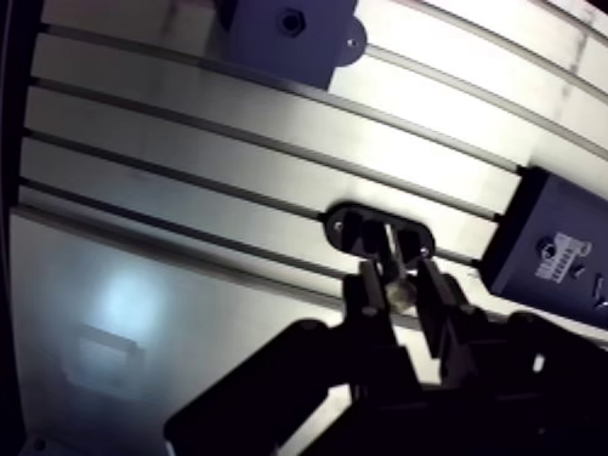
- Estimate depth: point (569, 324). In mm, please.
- 458 mm
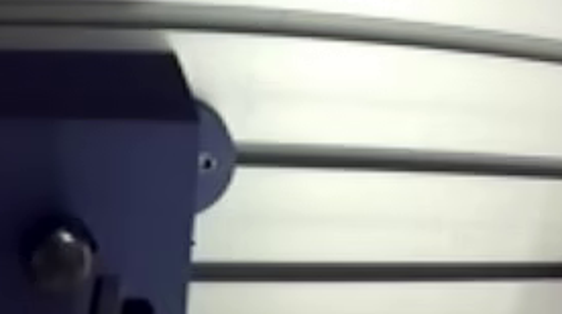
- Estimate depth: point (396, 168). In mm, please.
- 306 mm
